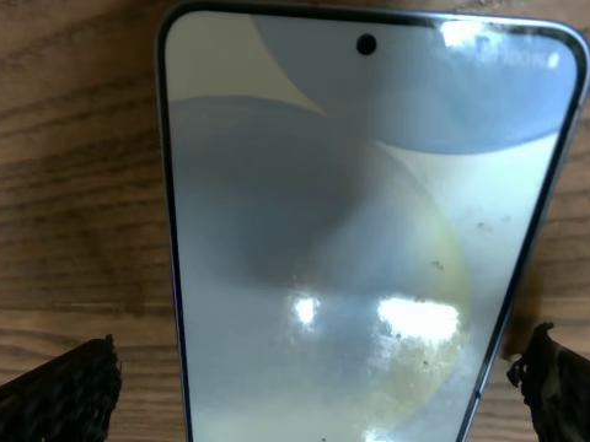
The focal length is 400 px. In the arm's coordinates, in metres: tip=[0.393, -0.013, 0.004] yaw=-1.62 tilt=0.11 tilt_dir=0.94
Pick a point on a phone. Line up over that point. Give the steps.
Phone: pixel (365, 124)
Going straight down, the gripper lands at: (306, 351)
Error right in the image ≈ 0.011 m
Error up in the image ≈ 0.056 m
Image right, in the arm's axes = (cos(yaw), sin(yaw)) = (cos(-1.62), sin(-1.62)) = (-0.049, -0.999)
Image up, in the arm's axes = (-sin(yaw), cos(yaw)) = (0.999, -0.049)
Move = error right × image right + error up × image up = 0.011 × (-0.049, -0.999) + 0.056 × (0.999, -0.049) = (0.055, -0.014) m
New position = tip + move = (0.393, -0.013) + (0.055, -0.014) = (0.448, -0.027) m
Length of the move = √(0.055² + (-0.014)²) = 0.057 m
Lined up before the move (within 0.02 m)? 0.057 ≥ 0.02, so no
